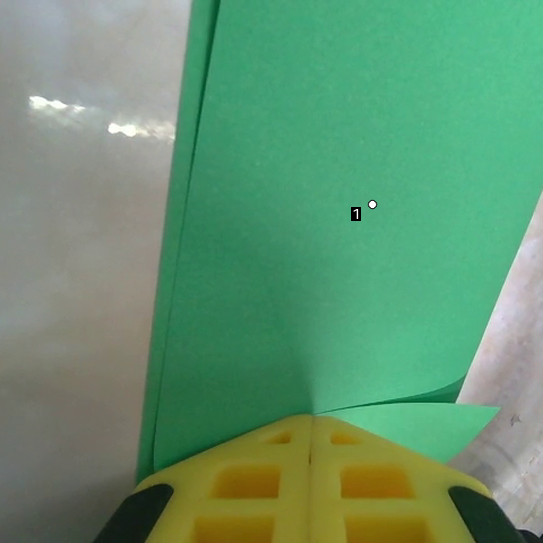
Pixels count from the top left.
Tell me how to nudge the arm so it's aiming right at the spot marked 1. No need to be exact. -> right: 1 centimeter, up: 5 centimeters
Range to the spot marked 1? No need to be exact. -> 8 centimeters
